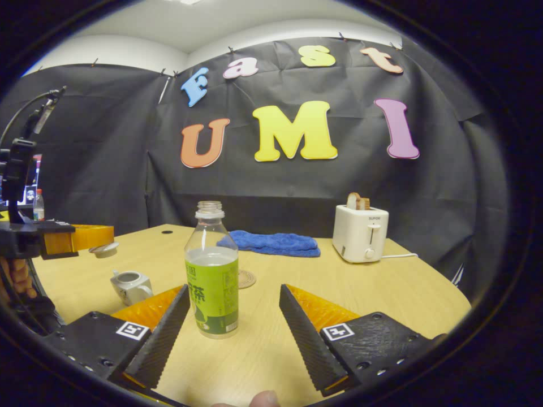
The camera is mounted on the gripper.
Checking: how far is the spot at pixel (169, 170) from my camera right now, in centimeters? 98.4 cm
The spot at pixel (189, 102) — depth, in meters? 1.000 m
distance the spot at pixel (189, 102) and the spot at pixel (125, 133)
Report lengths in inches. 20.6 in
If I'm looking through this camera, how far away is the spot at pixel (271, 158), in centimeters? 77.1 cm
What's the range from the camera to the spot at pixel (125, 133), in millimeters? 868 mm
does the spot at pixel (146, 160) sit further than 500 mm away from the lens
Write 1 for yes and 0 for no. 1
